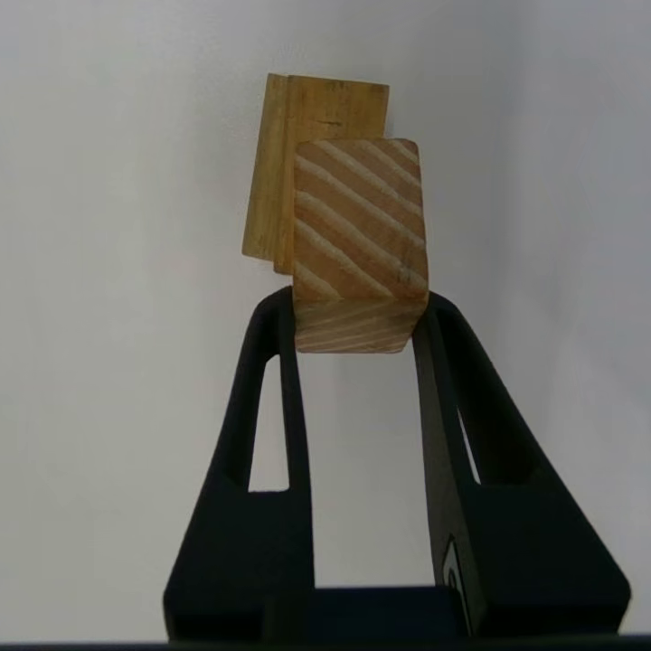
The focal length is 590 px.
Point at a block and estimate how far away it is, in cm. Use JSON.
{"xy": [358, 202], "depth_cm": 10.9}
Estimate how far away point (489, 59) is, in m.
0.205
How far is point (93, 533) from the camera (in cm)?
28.9
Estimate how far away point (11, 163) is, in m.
0.220
